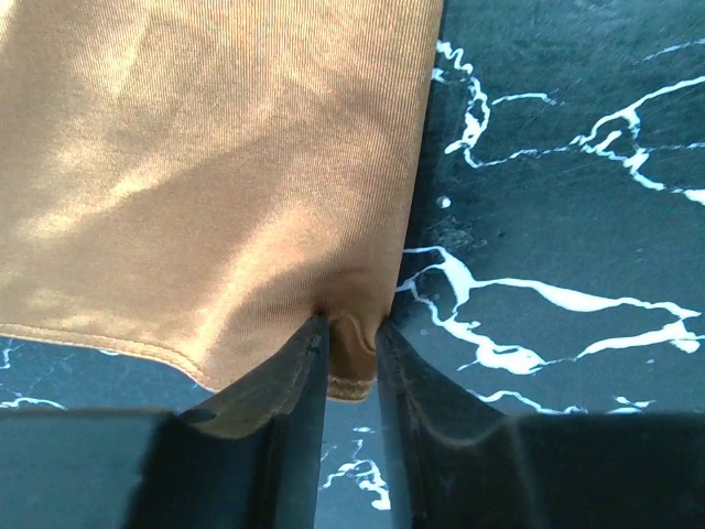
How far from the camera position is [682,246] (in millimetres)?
119

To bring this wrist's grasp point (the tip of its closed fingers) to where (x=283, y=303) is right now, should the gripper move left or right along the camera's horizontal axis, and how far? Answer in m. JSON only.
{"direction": "left", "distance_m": 0.020}

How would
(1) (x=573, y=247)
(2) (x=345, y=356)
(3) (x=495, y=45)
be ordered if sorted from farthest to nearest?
(2) (x=345, y=356) > (1) (x=573, y=247) > (3) (x=495, y=45)

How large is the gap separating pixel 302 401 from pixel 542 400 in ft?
0.344

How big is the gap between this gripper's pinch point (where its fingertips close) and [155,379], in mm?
86

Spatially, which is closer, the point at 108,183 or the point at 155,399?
the point at 108,183

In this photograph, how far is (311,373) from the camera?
0.098m

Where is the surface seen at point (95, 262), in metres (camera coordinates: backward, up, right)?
(-0.151, 0.001, -0.081)

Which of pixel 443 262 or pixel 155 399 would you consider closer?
pixel 443 262

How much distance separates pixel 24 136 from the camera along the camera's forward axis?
0.130 meters

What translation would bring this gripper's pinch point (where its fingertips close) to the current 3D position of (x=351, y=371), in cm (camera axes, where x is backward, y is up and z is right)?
(-0.7, -1.6, 0.0)

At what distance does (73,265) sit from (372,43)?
0.382 feet

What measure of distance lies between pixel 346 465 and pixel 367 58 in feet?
0.510

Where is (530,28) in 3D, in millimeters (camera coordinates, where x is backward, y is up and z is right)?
(-98, 49, 37)

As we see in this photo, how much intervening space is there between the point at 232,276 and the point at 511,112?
89 mm

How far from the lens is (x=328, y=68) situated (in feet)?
0.352

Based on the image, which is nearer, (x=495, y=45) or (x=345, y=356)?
(x=495, y=45)

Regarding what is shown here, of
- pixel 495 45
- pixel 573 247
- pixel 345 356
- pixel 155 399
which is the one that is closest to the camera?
pixel 495 45

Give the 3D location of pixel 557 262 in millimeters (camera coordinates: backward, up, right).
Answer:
(-127, 0, 55)

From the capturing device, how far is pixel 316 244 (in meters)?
0.131

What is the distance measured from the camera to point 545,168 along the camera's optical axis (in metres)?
0.114

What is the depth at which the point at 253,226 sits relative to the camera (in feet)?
0.439

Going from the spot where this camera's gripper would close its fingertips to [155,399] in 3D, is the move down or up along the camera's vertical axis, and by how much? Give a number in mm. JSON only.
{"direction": "down", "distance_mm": 35}

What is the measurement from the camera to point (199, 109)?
117mm

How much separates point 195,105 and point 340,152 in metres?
0.037

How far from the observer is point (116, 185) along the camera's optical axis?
0.134 m
